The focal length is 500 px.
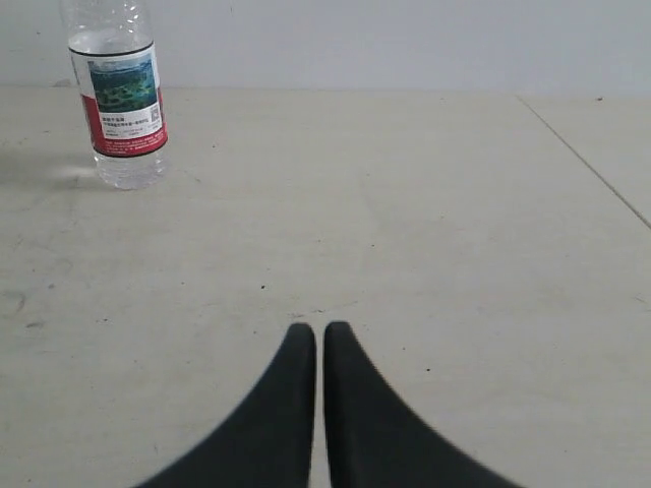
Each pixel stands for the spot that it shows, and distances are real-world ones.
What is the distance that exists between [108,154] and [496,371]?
354 millimetres

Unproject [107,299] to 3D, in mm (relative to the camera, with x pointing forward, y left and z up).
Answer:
(354, 152, -53)

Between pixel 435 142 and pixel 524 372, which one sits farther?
pixel 435 142

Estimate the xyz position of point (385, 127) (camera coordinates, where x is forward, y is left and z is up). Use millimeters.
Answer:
(599, -73, 115)

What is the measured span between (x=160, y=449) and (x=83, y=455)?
0.039m

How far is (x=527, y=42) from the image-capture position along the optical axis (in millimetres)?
658

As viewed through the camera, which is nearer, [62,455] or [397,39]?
[62,455]

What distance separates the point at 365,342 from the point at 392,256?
93mm

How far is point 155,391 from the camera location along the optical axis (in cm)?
29.7

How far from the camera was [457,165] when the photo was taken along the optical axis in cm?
53.4

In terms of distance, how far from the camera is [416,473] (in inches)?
2.46

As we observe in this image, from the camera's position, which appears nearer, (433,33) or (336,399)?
(336,399)

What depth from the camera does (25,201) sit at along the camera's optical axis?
441 mm

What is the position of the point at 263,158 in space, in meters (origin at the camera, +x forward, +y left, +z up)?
(0.524, 0.062, 0.069)

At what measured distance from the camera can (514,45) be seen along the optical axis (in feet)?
2.162

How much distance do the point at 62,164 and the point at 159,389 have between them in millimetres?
295

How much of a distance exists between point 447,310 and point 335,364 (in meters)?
0.282

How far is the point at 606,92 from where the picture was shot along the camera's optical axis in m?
0.715

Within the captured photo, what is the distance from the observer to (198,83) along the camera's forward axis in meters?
0.655

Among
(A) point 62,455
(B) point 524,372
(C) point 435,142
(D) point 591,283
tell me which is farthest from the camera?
(C) point 435,142

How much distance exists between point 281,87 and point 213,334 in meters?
0.421

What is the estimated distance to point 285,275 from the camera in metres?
0.383

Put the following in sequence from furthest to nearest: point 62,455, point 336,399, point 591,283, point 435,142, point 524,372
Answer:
point 435,142 → point 591,283 → point 524,372 → point 62,455 → point 336,399
